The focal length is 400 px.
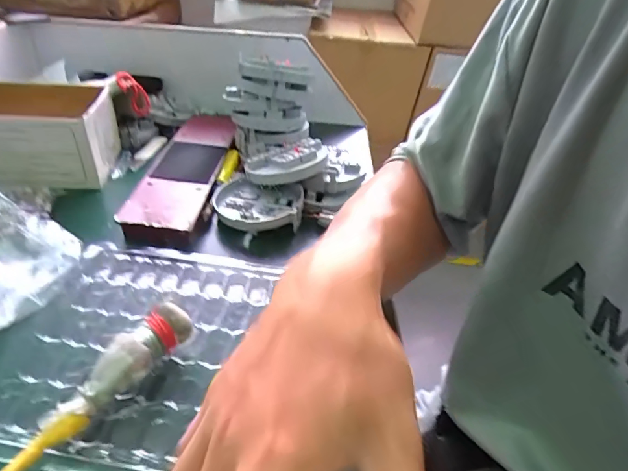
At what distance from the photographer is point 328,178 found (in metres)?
0.492

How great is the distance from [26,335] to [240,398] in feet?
0.810

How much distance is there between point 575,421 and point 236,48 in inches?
25.51

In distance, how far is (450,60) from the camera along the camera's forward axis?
56.42 inches

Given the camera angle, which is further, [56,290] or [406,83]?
[406,83]

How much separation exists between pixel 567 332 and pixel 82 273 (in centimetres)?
39.1

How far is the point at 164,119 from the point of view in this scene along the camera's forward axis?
611mm

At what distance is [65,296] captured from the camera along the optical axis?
1.131 feet

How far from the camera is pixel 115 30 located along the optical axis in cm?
60.9

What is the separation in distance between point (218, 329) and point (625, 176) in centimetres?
28.6

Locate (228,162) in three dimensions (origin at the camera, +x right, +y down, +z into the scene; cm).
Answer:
(-11.9, -10.0, 54.2)

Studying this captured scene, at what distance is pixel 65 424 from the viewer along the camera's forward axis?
9.61 inches

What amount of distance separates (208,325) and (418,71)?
4.391ft

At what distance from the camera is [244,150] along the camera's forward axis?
55.8 cm

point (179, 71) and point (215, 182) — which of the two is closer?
point (215, 182)

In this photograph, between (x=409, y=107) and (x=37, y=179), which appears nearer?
(x=37, y=179)

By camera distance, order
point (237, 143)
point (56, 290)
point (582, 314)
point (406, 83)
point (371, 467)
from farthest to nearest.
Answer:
1. point (406, 83)
2. point (237, 143)
3. point (56, 290)
4. point (582, 314)
5. point (371, 467)

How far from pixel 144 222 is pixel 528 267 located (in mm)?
345

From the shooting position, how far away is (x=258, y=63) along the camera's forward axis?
0.524m

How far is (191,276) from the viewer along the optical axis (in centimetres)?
38.4

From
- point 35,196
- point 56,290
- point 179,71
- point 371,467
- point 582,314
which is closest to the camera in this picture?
point 371,467

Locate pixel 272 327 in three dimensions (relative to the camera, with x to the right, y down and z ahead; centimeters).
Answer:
(-2.0, 4.4, 18.9)

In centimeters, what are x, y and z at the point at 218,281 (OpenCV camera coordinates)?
(-9.5, 4.5, 38.7)
